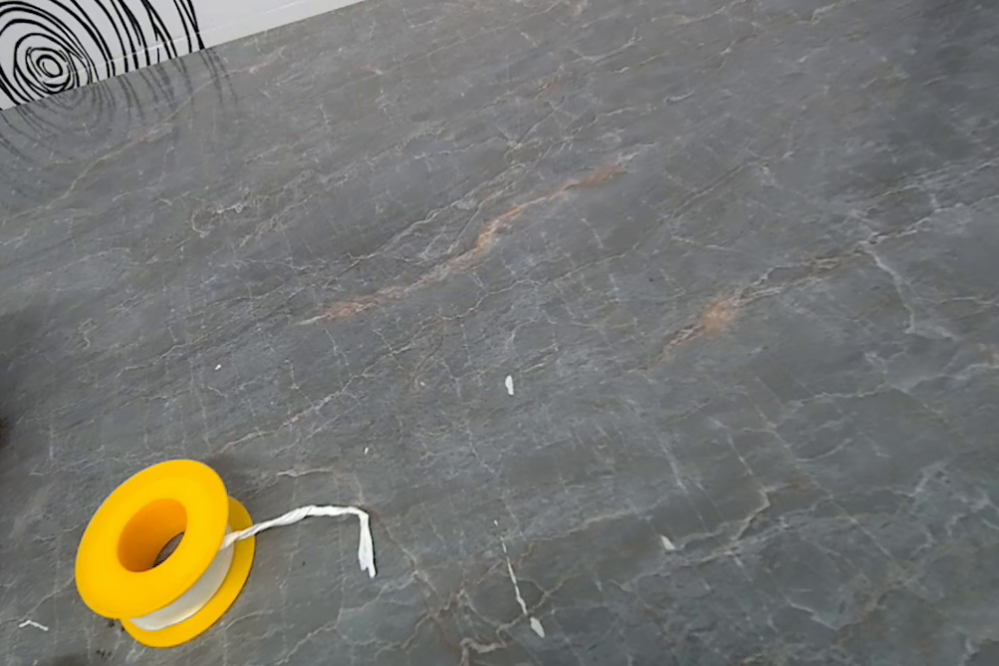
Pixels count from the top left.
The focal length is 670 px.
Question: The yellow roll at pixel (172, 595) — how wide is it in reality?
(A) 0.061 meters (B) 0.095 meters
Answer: A

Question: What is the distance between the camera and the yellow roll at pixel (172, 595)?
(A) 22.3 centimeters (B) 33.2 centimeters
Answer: A

